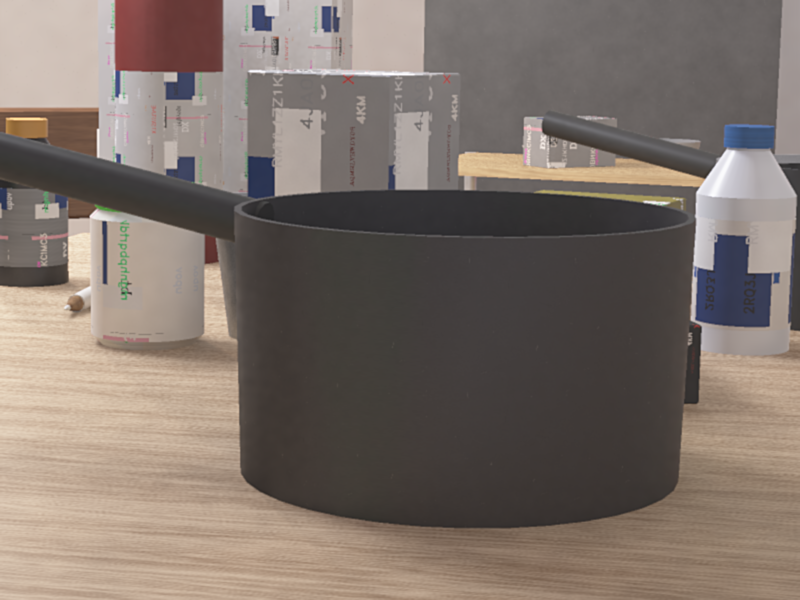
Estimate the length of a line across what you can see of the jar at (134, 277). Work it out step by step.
Real span ≈ 6.7 cm
Edge pixels: (91, 277), (204, 277)
Span in the image = 204 - 91 = 113 px
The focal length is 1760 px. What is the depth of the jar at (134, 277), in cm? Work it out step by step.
Distance from the camera = focal length · real span / span in the image = 1760 · 6.7 / 113 = 104.4 cm
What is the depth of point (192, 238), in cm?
105.5
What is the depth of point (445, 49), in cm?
347.4
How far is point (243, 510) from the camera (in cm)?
71.1
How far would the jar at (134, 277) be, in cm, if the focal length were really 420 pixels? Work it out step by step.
Distance from the camera = focal length · real span / span in the image = 420 · 6.7 / 113 = 24.9 cm
